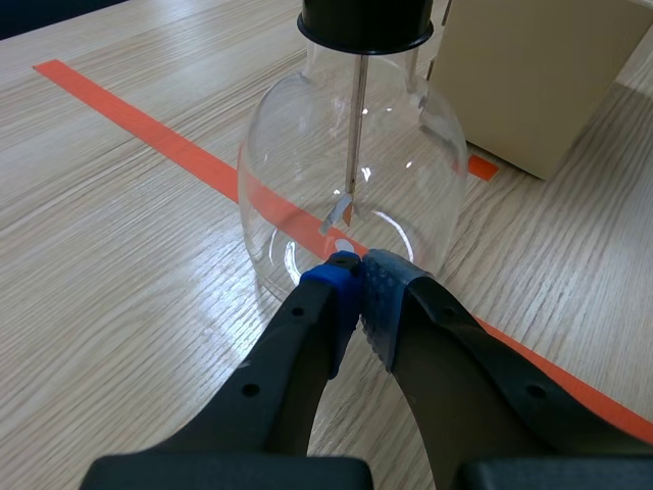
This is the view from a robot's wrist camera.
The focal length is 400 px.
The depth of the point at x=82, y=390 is 160 mm.
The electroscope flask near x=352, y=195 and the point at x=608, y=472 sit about 104 mm from each other.
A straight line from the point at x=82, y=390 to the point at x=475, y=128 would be 259 mm long.
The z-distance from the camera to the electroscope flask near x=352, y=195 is 135 mm.
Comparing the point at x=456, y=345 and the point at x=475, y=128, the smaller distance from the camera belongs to the point at x=456, y=345.
